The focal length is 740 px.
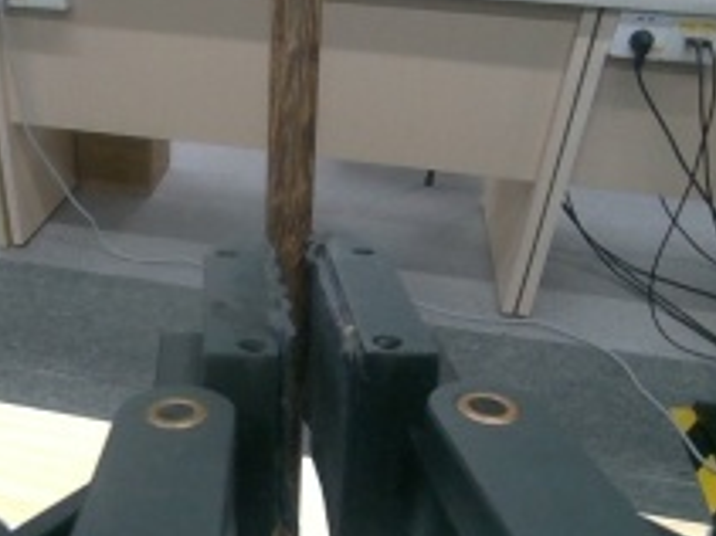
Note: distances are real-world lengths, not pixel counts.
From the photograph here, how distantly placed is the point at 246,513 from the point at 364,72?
1.435 meters

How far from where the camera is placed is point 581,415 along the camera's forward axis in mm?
1479

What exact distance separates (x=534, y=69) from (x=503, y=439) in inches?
57.51

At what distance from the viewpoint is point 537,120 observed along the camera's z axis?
1508mm

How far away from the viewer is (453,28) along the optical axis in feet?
4.600

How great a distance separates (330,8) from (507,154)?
0.462m

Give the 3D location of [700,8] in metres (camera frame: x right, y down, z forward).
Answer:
(0.559, -0.435, 1.338)

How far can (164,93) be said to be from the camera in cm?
149.6

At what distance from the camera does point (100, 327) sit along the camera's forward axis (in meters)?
1.493

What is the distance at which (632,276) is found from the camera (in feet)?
6.382

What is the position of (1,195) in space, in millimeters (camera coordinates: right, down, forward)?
(-851, -174, 1640)

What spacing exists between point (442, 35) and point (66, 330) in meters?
0.951

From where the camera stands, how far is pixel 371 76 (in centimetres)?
145.9

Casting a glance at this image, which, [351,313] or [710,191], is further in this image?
[710,191]

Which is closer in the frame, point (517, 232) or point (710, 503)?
point (710, 503)

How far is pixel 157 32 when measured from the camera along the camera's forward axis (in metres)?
1.418

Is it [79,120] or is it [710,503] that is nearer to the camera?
[710,503]
